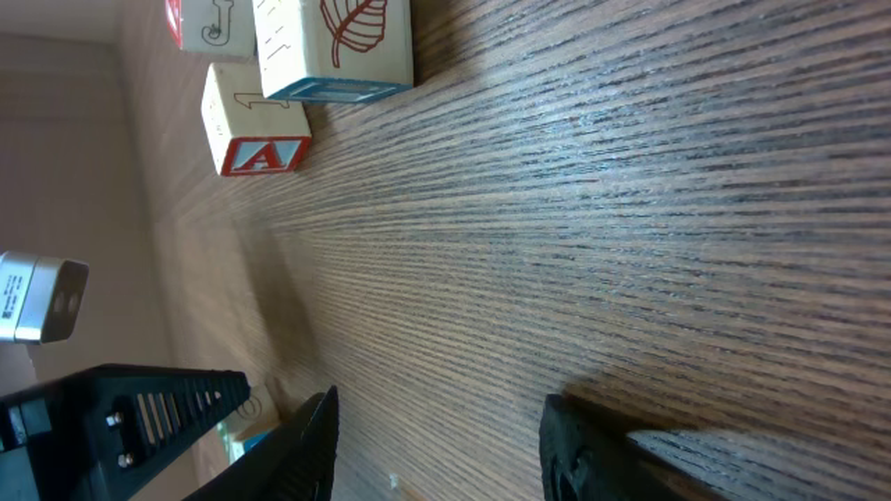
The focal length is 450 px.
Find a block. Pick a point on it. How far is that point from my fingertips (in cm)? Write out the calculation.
Where the fingertips would meet: at (440, 415), depth ≈ 9.5 cm
Block: at (258, 125), depth ≈ 15.7 cm
Forward = object depth - fingertip depth = 15.7 - 9.5 = 6.2 cm
Right of the fingertips ≈ -6.4 cm
Down from the fingertips ≈ -7.8 cm
Distance = √(forward² + right² + down²) = √(6.2² + (-6.4)² + (-7.8)²) = 11.8 cm
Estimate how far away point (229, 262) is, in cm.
30.3
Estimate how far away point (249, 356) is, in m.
0.302
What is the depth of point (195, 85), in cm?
29.8
